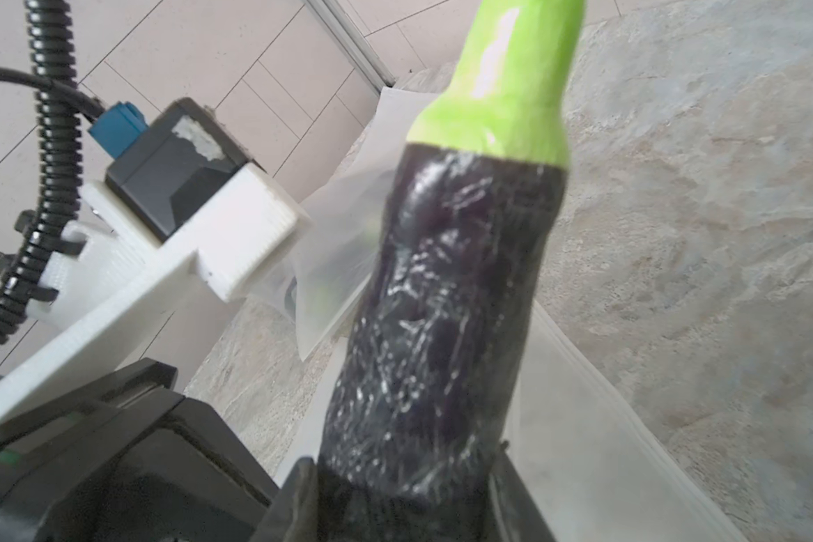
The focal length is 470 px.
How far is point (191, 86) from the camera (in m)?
0.656
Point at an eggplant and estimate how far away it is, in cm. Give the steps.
Pixel: (414, 422)
Edge pixels: (376, 263), (531, 299)
Span in the image = sqrt((531 - 376)^2 + (299 - 263)^2) = 159 px
Physical span ≈ 2.5 cm
Distance = focal length * physical span / span in the image = 470 * 2.5 / 159 = 7.4 cm
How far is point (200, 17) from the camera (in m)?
0.657
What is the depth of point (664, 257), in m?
0.294
